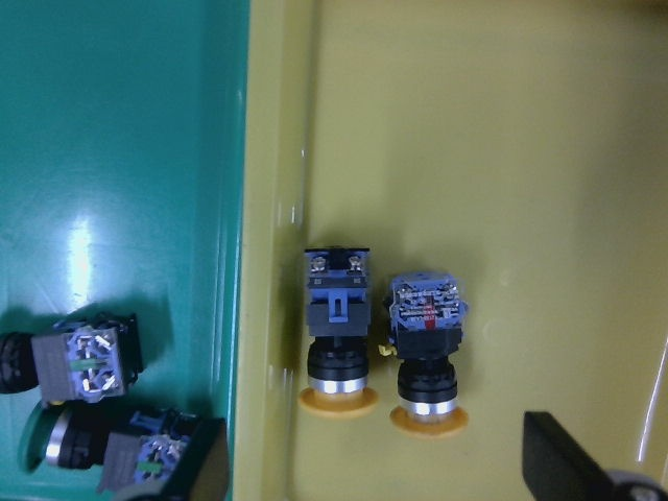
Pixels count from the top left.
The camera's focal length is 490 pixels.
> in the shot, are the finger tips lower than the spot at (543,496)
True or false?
False.
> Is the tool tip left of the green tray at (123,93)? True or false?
False.
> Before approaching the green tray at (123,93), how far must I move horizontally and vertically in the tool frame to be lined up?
0.113 m to the left, 0.124 m up.
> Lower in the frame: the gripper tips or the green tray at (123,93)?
The gripper tips.
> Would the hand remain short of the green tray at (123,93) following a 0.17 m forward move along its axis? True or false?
False.
